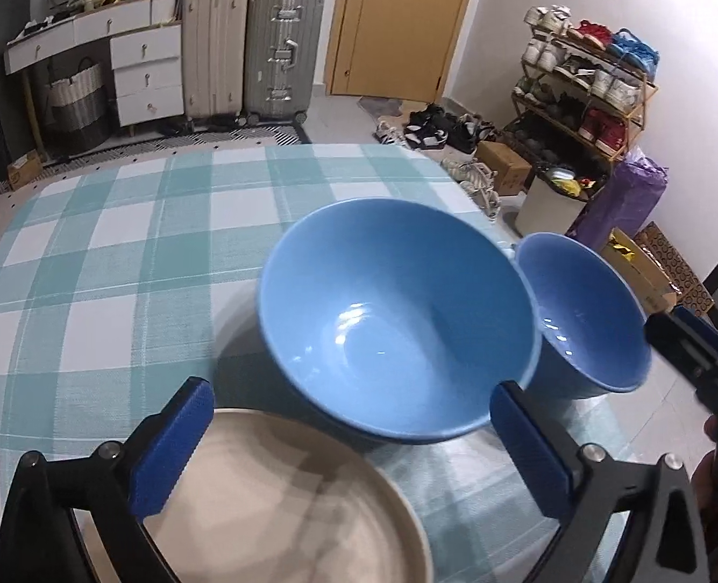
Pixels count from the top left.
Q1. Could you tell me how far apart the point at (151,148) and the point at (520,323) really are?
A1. 2.025 meters.

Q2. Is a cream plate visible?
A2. Yes.

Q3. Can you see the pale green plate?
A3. No.

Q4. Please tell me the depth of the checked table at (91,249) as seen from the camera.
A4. 0.305 meters.

